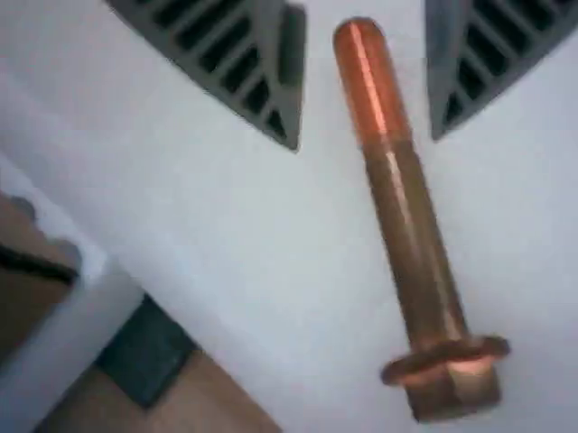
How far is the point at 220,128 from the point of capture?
14.2cm

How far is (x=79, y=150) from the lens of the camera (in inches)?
5.42

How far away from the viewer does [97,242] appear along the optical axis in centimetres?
14.9

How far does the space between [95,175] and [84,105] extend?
0.076 feet

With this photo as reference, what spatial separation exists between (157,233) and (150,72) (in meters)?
0.056

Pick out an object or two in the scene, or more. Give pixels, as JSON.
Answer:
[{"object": "copper bolt", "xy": [406, 234]}]

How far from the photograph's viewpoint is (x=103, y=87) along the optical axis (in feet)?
0.437

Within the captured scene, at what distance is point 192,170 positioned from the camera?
0.145 metres

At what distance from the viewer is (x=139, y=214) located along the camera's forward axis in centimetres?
14.7

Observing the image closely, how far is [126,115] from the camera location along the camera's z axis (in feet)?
0.448

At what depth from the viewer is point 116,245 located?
14.9cm

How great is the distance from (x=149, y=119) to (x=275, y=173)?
4.7 cm

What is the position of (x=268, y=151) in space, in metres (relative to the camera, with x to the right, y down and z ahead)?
(-0.004, -0.022, 0.146)

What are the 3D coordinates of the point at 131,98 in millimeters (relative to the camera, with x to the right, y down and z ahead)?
(-49, -37, 135)

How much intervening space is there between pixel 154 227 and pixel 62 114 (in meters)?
0.048
